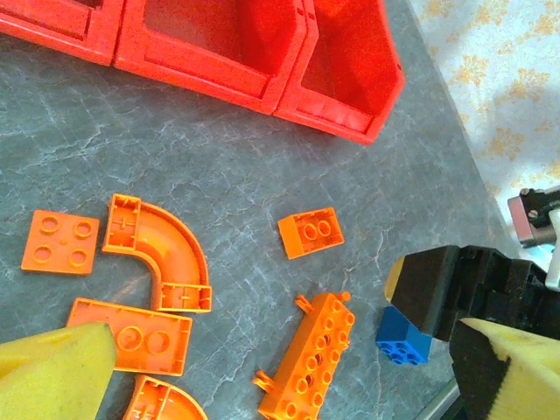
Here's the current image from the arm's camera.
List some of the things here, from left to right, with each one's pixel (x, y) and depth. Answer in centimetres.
1. orange toy brick: [65, 243]; 18.1 cm
2. red plastic bin: [87, 30]; 19.4 cm
3. orange toy brick: [147, 341]; 18.8 cm
4. orange curved track piece: [152, 399]; 17.9 cm
5. orange curved track piece: [175, 258]; 21.1 cm
6. red plastic bin: [241, 52]; 31.3 cm
7. orange toy brick: [298, 388]; 22.7 cm
8. orange toy brick: [304, 234]; 26.7 cm
9. red plastic bin: [346, 79]; 37.0 cm

